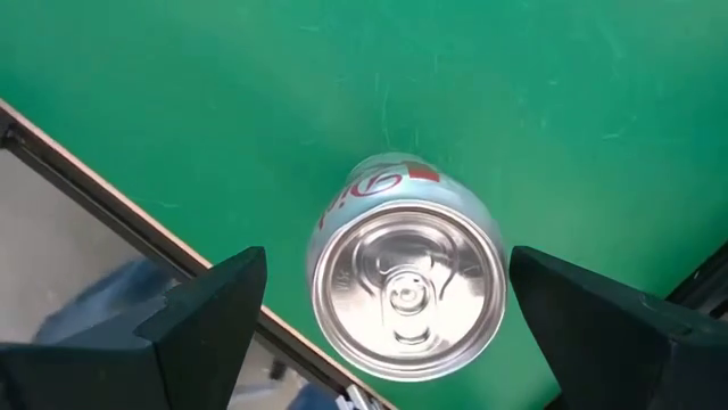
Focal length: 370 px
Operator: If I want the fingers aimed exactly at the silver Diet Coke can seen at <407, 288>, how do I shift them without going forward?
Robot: Right 0.3 centimeters and down 0.6 centimeters.
